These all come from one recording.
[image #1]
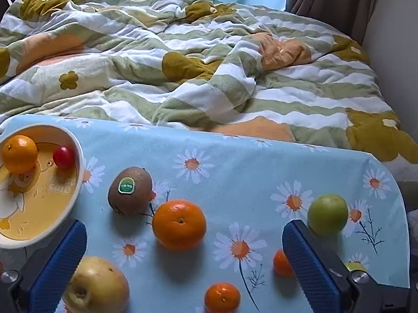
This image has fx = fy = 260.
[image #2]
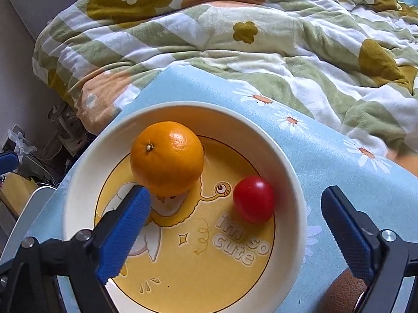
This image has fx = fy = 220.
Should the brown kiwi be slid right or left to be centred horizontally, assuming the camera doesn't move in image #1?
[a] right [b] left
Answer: [a] right
